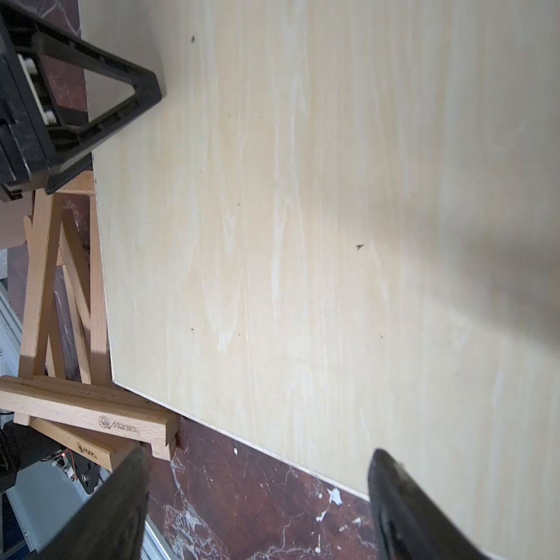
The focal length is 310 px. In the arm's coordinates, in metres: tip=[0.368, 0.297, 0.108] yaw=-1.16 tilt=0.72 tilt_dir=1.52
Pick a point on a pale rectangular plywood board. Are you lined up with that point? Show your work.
Pale rectangular plywood board: at (398, 195)
Spot straight below the gripper: (354, 371)
Offset right in the picture ≈ 0.014 m
Offset up in the picture ≈ 0.078 m
Picture right, in the arm's axes = (cos(yaw), sin(yaw)) = (cos(-1.16), sin(-1.16)) = (0.399, -0.917)
Picture up, in the arm's axes = (-sin(yaw), cos(yaw)) = (0.917, 0.399)
Move = offset right · picture right + offset up · picture up = 0.014 · (0.399, -0.917) + 0.078 · (0.917, 0.399) = (0.077, 0.018) m
Target = tip + move = (0.368, 0.297) + (0.077, 0.018) = (0.445, 0.315) m
Length of the move = √(0.077² + 0.018²) = 0.079 m
Lined up (within 0.02 m)? 0.079 ≥ 0.02, so no
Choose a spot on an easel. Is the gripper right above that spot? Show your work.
Easel: at (90, 415)
Spot straight below the gripper: (354, 371)
Offset right in the picture ≈ -0.210 m
Offset up in the picture ≈ -0.083 m
Picture right, in the arm's axes = (cos(yaw), sin(yaw)) = (cos(-1.16), sin(-1.16)) = (0.399, -0.917)
Picture up, in the arm's axes = (-sin(yaw), cos(yaw)) = (0.917, 0.399)
Move = offset right · picture right + offset up · picture up = -0.210 · (0.399, -0.917) + (-0.083) · (0.917, 0.399) = (-0.160, 0.159) m
Target = tip + move = (0.368, 0.297) + (-0.160, 0.159) = (0.208, 0.456) m
Length of the move = √((-0.160)² + 0.159²) = 0.226 m
Lined up (within 0.02 m)? 0.226 ≥ 0.02, so no
